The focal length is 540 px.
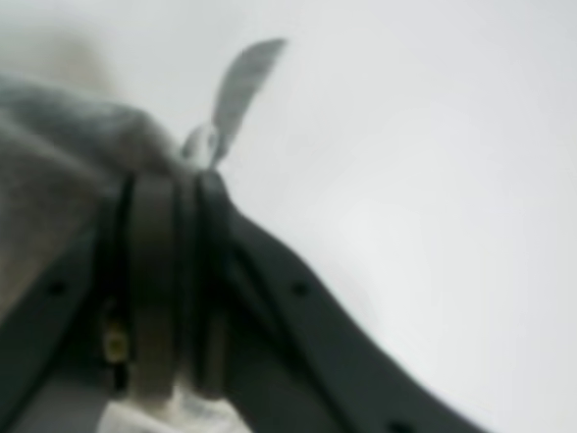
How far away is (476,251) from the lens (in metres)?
0.27

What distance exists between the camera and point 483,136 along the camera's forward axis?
0.27m

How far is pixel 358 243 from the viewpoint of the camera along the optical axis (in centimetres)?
24.1

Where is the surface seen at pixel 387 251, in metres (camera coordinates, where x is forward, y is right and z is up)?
(0.247, 0.041, -0.016)

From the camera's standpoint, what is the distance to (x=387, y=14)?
0.809 ft

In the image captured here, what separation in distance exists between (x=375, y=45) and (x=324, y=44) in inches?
0.94

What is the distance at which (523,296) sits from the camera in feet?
0.91

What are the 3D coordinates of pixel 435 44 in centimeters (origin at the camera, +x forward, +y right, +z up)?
(25.6, 6.2, 7.5)

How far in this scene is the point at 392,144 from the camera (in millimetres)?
248

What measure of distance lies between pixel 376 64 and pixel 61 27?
0.13 meters

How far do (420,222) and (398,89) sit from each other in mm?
59

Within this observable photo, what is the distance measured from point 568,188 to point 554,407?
0.344 ft

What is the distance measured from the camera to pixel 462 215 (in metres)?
0.26

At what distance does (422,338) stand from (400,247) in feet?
0.14

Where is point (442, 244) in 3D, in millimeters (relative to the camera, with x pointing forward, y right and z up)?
(259, 66, -13)

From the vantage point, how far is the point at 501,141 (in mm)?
270

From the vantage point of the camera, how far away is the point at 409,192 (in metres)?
0.25
